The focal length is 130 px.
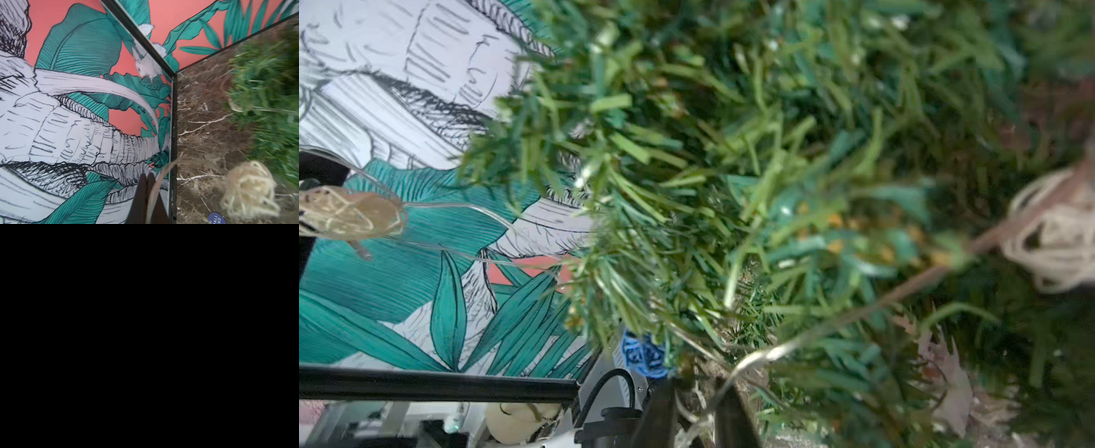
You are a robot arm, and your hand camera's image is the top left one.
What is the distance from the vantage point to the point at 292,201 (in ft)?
0.966

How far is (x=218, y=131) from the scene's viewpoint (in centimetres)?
45.9

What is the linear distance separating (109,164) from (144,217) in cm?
32.2

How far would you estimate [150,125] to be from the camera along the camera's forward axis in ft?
1.743

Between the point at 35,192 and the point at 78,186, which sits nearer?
the point at 35,192

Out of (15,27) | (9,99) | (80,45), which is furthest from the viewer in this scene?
(80,45)

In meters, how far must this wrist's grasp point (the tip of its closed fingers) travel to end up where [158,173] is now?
0.452

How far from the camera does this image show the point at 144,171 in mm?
449

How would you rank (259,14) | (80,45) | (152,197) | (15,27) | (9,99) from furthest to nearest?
(259,14)
(80,45)
(15,27)
(9,99)
(152,197)

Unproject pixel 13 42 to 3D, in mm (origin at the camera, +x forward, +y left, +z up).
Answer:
(242, 274, 130)

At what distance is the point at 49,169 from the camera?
0.251m

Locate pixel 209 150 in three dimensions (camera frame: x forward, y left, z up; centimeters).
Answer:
(45.1, -21.2, -12.8)

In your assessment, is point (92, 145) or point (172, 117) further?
point (172, 117)

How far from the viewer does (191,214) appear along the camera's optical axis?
0.413 metres

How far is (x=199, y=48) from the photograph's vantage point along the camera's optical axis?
626mm

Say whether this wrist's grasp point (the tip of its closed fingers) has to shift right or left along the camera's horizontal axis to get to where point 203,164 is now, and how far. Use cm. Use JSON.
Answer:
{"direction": "right", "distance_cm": 19.0}

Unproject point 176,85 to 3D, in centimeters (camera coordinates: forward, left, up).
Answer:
(69.7, -15.0, 13.7)

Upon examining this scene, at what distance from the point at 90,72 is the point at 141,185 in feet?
1.186

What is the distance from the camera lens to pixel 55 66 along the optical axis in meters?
0.294

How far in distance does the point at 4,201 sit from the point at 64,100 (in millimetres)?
189

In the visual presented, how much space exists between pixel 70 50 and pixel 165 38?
1.422ft

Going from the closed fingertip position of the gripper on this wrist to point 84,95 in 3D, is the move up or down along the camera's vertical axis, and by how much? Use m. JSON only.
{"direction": "up", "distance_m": 0.091}

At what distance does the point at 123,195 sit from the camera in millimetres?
369

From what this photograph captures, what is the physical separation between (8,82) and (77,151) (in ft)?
0.588

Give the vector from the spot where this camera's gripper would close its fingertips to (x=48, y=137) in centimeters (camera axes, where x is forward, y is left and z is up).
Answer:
(16.3, 20.8, -0.1)

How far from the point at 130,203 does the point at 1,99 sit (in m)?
0.383

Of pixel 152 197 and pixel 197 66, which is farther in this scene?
pixel 197 66
